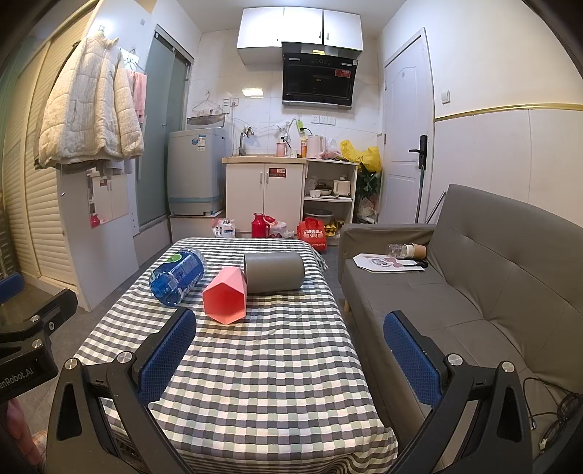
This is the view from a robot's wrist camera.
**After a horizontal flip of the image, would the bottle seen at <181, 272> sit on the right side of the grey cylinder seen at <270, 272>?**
Yes.

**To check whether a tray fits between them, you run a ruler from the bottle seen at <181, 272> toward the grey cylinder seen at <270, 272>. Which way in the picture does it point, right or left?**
Right.

